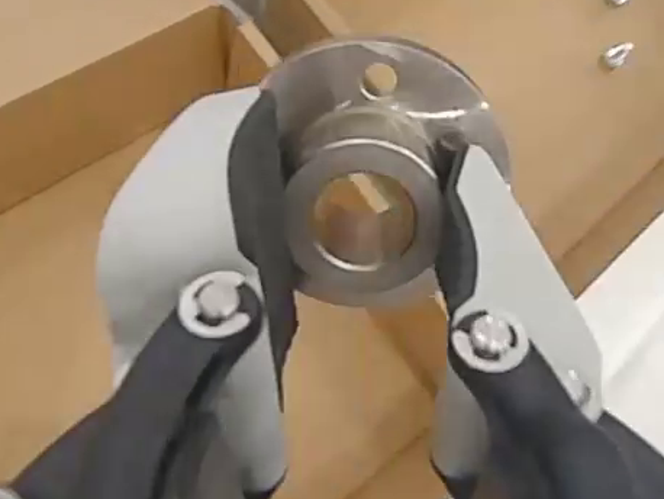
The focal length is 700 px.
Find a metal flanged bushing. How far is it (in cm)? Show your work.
Position in the image: (360, 112)
Edges: (374, 39), (411, 298)
Size in the image = sqrt((411 - 374)^2 + (298 - 39)^2) = 262 px
Actual size ≈ 5.1 cm
Distance = focal length * actual size / size in the image = 700 * 5.1 / 262 = 13.6 cm
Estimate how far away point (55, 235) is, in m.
0.328
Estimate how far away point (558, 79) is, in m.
0.426
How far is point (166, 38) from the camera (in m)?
0.314
